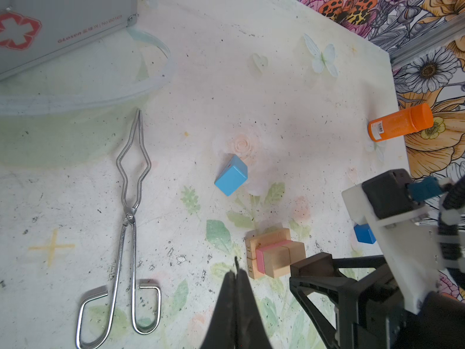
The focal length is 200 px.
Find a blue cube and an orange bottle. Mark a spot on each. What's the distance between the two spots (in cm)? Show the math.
Blue cube: pixel (232, 176), depth ≈ 27.3 cm
Orange bottle: pixel (412, 120), depth ≈ 42.2 cm
Difference across the image ≈ 39.3 cm
Depth difference = 42.2 - 27.3 = 14.9 cm
Total distance = sqrt(difference across the image^2 + depth difference^2) = sqrt(39.3^2 + 14.9^2) = 42.0 cm
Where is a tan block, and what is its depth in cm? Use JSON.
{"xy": [256, 241], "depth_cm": 28.3}
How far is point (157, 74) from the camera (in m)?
0.265
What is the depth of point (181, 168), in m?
0.261
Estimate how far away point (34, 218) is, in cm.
18.8
